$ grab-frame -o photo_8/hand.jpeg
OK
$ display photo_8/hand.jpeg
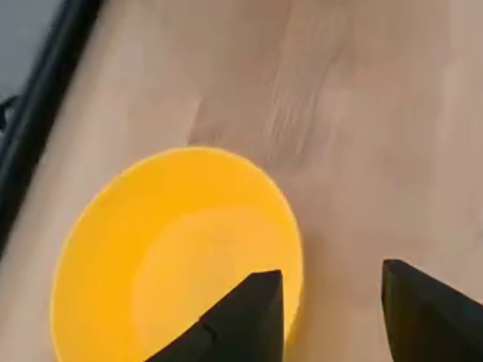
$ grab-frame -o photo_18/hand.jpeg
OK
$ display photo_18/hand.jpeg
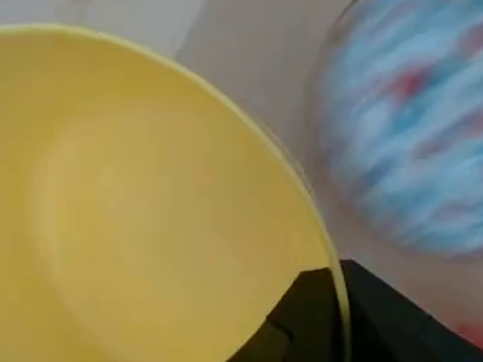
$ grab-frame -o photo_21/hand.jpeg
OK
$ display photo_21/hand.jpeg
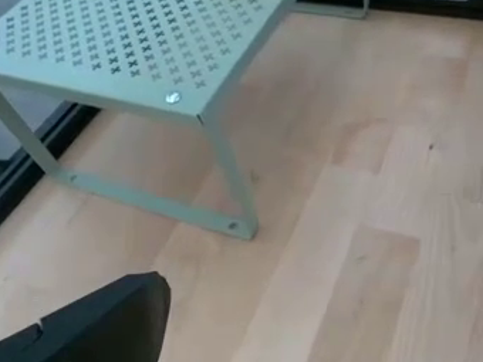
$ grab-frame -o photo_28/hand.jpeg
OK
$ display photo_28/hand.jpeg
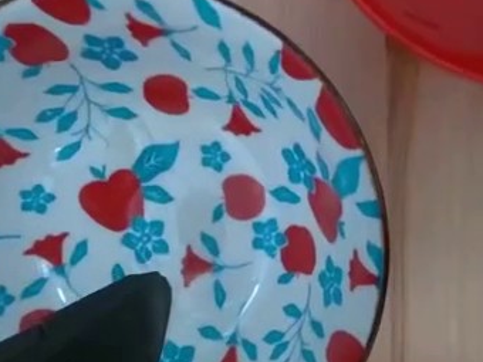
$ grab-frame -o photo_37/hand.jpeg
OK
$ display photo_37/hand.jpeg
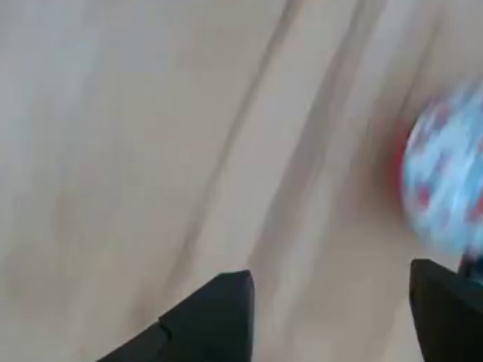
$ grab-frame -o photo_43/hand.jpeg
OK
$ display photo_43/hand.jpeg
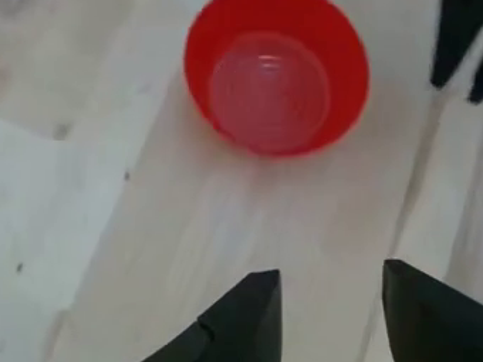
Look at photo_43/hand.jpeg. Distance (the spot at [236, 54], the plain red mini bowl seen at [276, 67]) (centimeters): 3.0
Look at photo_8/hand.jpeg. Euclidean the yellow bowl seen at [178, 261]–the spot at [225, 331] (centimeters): 18.0
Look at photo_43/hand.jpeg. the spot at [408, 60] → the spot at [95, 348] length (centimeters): 30.3
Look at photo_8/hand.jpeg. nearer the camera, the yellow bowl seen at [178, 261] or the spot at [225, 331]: spot at [225, 331]
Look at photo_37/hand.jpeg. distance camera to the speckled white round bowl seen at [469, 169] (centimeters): 33.3
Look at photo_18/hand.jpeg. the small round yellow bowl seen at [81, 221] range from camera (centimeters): 14.1
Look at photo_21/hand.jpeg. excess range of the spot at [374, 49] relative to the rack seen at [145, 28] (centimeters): 14.5
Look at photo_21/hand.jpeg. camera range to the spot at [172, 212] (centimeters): 39.2
